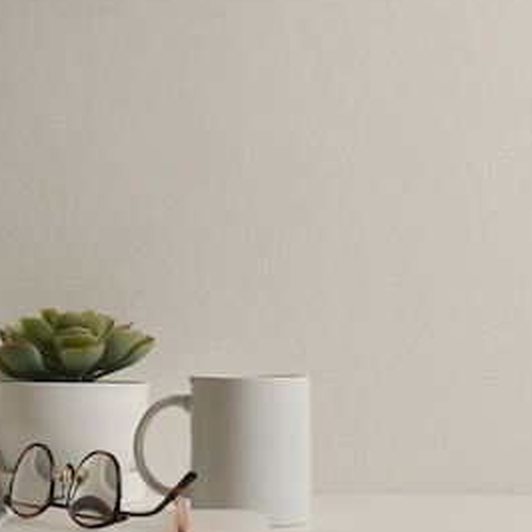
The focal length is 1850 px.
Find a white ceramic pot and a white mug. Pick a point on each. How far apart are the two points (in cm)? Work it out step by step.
White ceramic pot: at (71, 423), depth: about 132.2 cm
White mug: at (245, 445), depth: about 126.9 cm
Difference across the image: about 12.6 cm
Depth difference = 132.2 - 126.9 = 5.3 cm
Straight-line distance = sqrt(difference across the image^2 + depth difference^2) = sqrt(12.6^2 + 5.3^2) = 13.7 cm
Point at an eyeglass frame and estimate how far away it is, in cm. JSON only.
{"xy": [73, 487], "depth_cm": 117.9}
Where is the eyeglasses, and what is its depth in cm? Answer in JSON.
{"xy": [79, 489], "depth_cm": 118.7}
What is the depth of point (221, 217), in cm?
144.3
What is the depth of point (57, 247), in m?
1.440
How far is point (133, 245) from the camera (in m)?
1.443
